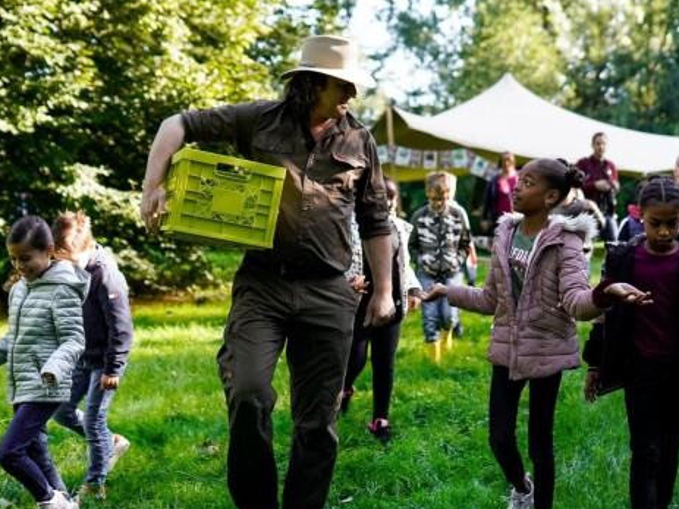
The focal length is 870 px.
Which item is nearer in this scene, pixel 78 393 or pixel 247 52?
pixel 78 393

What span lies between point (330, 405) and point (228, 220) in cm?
113

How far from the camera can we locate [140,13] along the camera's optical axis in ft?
40.3

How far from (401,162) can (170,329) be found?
7.08 metres

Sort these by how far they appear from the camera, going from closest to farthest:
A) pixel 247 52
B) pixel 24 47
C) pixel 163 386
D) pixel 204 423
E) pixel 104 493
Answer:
pixel 104 493, pixel 204 423, pixel 163 386, pixel 24 47, pixel 247 52

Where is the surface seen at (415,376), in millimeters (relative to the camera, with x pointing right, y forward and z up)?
(700, 7944, -1115)

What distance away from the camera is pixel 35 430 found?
14.4 feet

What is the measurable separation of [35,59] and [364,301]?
7.05 metres

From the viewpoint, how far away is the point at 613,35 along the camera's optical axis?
3730cm

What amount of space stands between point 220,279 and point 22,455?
455 inches

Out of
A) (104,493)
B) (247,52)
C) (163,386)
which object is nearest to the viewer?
(104,493)

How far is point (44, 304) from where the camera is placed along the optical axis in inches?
175

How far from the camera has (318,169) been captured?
13.5ft

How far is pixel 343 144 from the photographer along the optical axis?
4204 mm

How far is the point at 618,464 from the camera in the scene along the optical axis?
5288 millimetres

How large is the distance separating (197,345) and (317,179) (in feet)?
20.4

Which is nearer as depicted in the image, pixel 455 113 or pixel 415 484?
pixel 415 484

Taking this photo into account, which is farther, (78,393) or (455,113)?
(455,113)

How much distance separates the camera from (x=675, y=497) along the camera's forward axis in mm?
4769

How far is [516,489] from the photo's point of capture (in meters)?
4.35

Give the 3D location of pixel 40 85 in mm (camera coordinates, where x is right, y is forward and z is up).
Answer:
(-3709, 11141, 2093)

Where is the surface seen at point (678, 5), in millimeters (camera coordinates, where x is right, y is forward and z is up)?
(15392, 39115, 11334)

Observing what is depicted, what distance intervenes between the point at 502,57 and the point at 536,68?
1.42 metres
